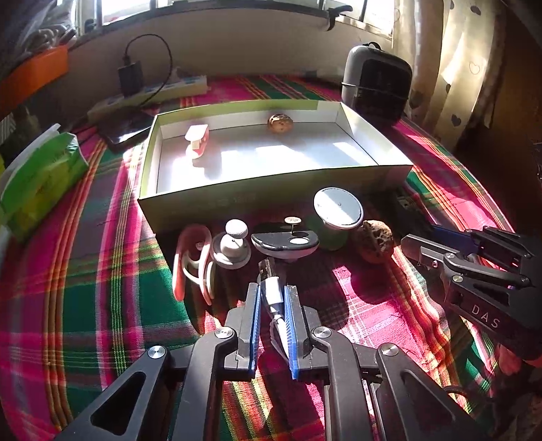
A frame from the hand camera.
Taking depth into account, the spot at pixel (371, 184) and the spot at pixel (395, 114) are 9 inches apart.
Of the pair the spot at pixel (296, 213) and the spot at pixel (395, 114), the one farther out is the spot at pixel (395, 114).
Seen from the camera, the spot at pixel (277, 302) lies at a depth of 4 inches.
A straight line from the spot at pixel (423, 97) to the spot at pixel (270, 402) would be 24 inches long.
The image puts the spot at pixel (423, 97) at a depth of 15 inches.
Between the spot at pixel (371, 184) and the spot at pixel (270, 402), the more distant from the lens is the spot at pixel (371, 184).
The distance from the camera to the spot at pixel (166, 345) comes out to 4 inches.
